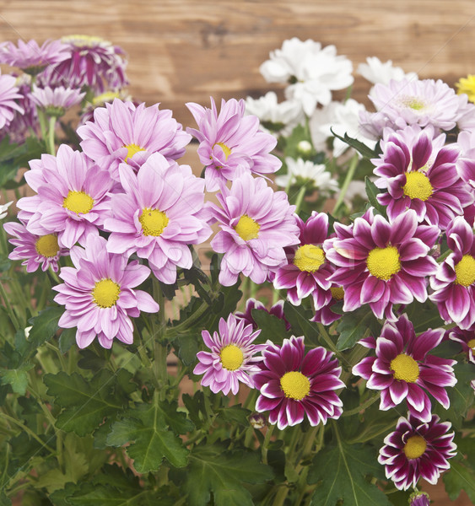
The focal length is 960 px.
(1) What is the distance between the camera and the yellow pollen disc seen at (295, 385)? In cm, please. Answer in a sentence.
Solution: The yellow pollen disc seen at (295, 385) has a depth from the camera of 47.1 centimeters.
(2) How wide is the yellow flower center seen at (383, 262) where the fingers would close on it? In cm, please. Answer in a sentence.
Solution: The physical width of the yellow flower center seen at (383, 262) comes out to 1.5 centimeters.
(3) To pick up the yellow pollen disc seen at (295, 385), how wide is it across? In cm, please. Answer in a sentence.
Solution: For the yellow pollen disc seen at (295, 385), the width is 1.5 centimeters.
